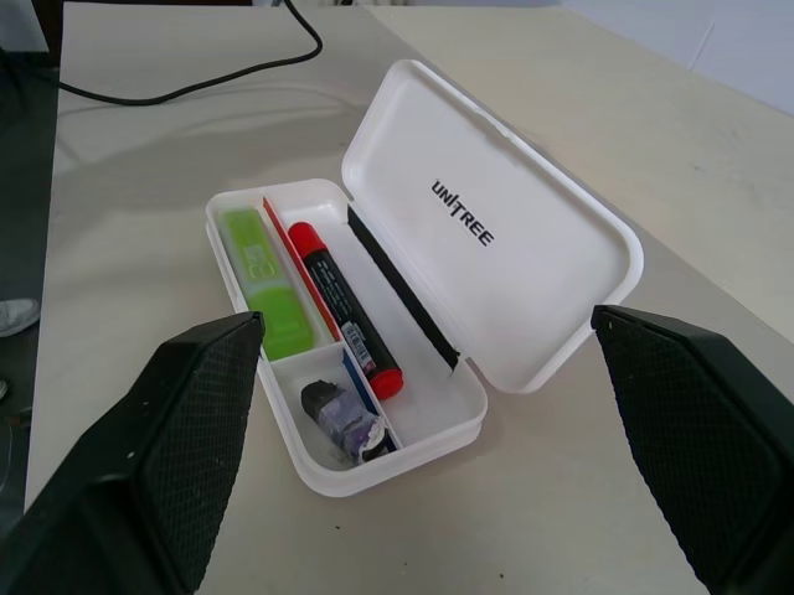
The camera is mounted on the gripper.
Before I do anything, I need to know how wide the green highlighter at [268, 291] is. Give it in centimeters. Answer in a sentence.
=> The breadth of the green highlighter at [268, 291] is about 2.3 centimeters.
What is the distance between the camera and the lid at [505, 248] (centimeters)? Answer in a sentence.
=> The distance between the lens and the lid at [505, 248] is 22.0 centimeters.
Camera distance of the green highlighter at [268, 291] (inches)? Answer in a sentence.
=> The distance between the lens and the green highlighter at [268, 291] is 9.4 inches.
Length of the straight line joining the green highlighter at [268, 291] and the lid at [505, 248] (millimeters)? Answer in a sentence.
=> The 3D distance between the green highlighter at [268, 291] and the lid at [505, 248] comes to 114 millimeters.
